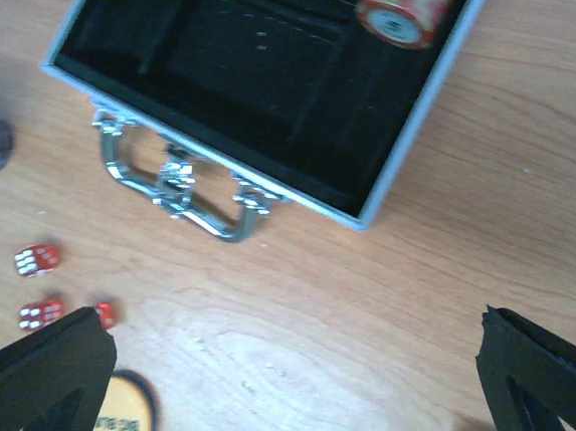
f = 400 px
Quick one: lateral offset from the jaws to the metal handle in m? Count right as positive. -0.069
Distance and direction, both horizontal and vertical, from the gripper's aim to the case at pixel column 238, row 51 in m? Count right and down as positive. -0.034, -0.045
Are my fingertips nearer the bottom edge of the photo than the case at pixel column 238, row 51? yes
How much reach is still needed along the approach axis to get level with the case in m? 0.171
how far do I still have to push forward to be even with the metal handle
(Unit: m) 0.124
